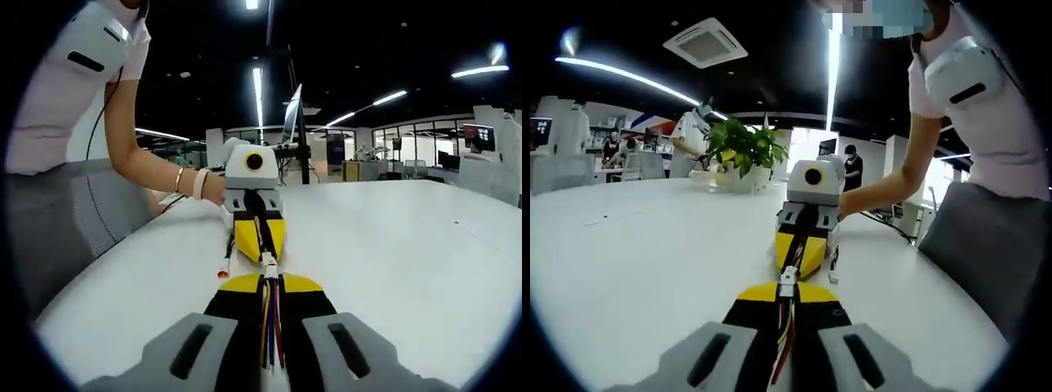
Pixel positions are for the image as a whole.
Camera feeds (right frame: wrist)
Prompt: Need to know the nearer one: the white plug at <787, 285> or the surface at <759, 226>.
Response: The white plug at <787, 285> is in front.

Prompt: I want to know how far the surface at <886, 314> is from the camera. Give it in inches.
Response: The depth is 4.3 inches.

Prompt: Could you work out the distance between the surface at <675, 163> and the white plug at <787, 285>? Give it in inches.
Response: Looks like 59.8 inches.

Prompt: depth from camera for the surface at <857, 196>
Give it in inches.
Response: Roughly 12.9 inches.

